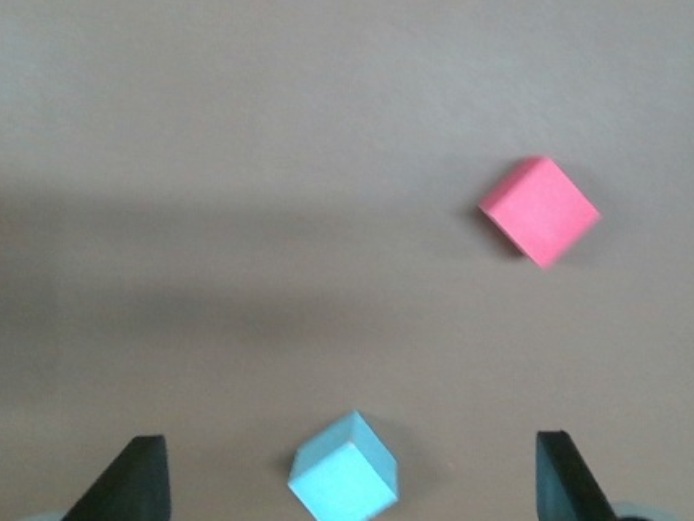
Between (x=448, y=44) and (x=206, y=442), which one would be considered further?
(x=206, y=442)

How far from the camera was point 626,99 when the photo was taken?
48.4 centimetres

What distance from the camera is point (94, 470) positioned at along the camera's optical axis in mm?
566

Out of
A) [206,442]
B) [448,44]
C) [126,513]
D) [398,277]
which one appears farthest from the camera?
[206,442]

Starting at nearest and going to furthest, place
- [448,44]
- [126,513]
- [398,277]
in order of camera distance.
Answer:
[126,513]
[448,44]
[398,277]

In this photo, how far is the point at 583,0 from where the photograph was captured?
47.3 cm

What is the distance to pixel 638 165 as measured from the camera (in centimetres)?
49.3

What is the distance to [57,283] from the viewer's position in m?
0.54

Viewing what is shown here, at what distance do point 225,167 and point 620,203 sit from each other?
1.068ft

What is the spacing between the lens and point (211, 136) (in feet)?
1.68

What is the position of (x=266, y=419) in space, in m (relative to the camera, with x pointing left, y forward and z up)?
(0.067, 0.549, -0.134)

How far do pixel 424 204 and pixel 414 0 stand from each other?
0.16m

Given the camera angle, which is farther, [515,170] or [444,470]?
[444,470]

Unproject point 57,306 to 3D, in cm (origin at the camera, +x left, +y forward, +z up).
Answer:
(24.0, 54.3, -3.7)

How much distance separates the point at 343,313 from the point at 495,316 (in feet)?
0.42

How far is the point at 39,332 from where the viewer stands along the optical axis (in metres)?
0.55

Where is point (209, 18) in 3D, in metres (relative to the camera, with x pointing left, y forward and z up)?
(0.109, 0.495, 0.193)

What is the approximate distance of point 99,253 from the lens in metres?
0.53

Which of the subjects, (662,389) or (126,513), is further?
(662,389)

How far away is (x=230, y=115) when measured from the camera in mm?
507

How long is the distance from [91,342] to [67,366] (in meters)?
0.03

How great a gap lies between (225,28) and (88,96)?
12.4 cm

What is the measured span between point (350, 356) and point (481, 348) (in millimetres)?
110
